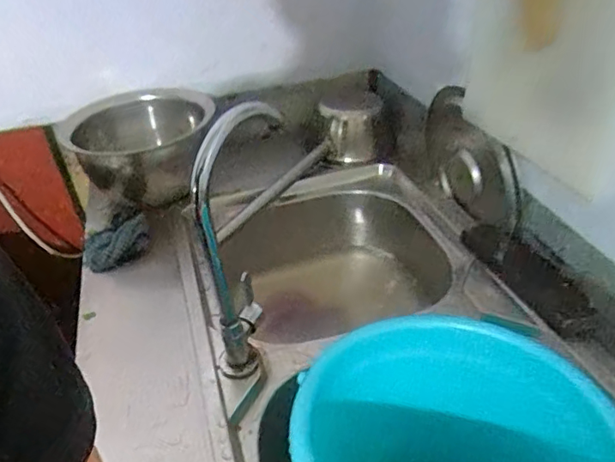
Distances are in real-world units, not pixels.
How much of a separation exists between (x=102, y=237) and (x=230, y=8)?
68.7 centimetres

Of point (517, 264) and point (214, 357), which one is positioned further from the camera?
point (517, 264)

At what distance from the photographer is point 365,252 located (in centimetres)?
101.5

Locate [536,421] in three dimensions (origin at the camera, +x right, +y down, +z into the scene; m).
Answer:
(0.240, 0.199, 0.567)

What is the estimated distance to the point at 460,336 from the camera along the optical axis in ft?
1.90

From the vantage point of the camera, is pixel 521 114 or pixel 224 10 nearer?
pixel 521 114

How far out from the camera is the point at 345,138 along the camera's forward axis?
1.03 m

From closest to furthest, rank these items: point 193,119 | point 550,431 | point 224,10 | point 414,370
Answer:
point 550,431 < point 414,370 < point 193,119 < point 224,10

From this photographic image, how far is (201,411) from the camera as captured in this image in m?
0.59

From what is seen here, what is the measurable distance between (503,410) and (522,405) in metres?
0.02

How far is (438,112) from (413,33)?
142 millimetres

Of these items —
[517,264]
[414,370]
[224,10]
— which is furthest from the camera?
[224,10]

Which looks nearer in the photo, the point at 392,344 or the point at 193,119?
the point at 392,344

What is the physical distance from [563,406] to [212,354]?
1.257 ft

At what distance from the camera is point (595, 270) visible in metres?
0.63

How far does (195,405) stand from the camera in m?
0.59

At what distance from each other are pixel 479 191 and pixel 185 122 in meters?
0.56

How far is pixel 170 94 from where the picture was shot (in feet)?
3.38

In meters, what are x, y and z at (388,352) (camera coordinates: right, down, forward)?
(0.091, 0.138, 0.606)

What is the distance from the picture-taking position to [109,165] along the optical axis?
0.85 meters

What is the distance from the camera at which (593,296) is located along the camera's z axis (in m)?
0.63

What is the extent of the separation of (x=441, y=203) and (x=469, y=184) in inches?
3.03

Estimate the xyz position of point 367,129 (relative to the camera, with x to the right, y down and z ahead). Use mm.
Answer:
(113, -193, 1010)
